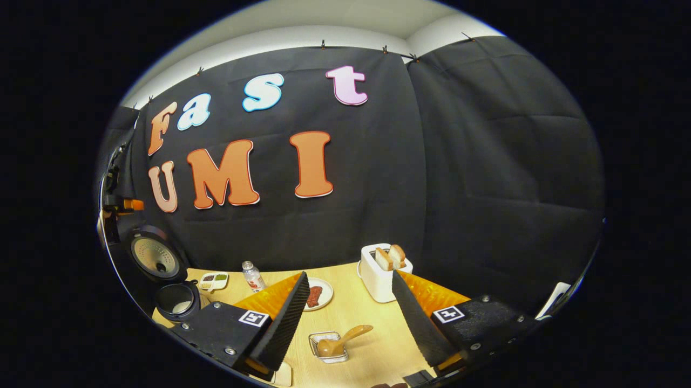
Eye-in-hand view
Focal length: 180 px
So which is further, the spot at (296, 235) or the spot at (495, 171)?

spot at (296, 235)

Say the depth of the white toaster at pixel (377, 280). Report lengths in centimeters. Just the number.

44.4

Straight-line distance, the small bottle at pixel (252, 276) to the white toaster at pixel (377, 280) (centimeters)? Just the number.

41.2

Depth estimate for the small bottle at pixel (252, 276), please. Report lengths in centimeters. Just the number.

46.4

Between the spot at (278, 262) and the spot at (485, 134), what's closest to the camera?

spot at (485, 134)

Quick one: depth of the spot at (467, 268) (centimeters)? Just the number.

57.9

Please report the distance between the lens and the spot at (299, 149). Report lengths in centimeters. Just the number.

67.3

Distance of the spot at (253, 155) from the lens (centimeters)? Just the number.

62.6

